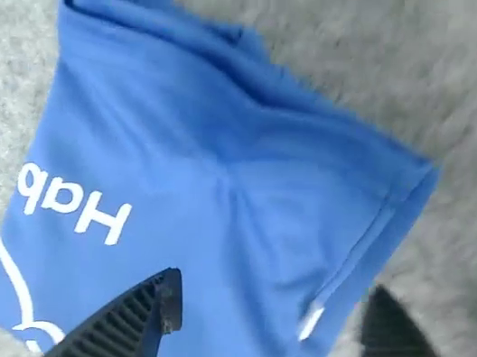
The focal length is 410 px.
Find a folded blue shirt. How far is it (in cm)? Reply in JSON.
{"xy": [211, 180], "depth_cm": 17.4}
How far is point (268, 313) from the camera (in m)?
0.19
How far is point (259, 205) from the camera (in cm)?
17.5
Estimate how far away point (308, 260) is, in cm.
17.8
